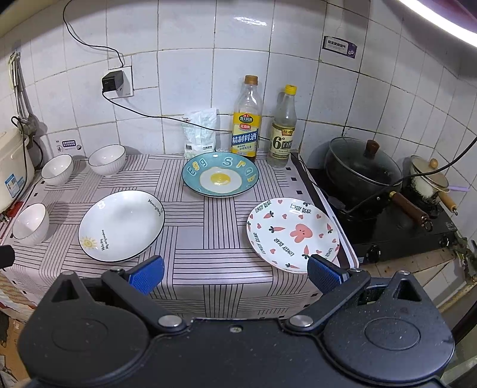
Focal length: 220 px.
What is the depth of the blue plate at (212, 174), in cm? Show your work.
True size ≈ 20.0 cm
Edge pixels: (182, 174), (258, 174)
Apparent size = 258 − 182 = 76 px
Depth = focal length × true size ÷ apparent size = 220 × 20.0 ÷ 76 = 57.9 cm
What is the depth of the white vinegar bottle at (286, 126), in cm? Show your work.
True size ≈ 6.4 cm
Edge pixels: (272, 123), (295, 128)
Apparent size = √((295 − 272)² + (128 − 123)²) = 24 px
Depth = focal length × true size ÷ apparent size = 220 × 6.4 ÷ 24 = 58.7 cm
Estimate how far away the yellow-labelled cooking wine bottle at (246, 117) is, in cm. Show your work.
True size ≈ 7.5 cm
Edge pixels: (233, 116), (261, 119)
Apparent size = √((261 − 233)² + (119 − 116)²) = 28 px
Depth = focal length × true size ÷ apparent size = 220 × 7.5 ÷ 28 = 58.9 cm
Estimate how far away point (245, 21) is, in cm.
42.7
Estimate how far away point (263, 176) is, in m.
0.622
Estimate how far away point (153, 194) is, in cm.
53.9
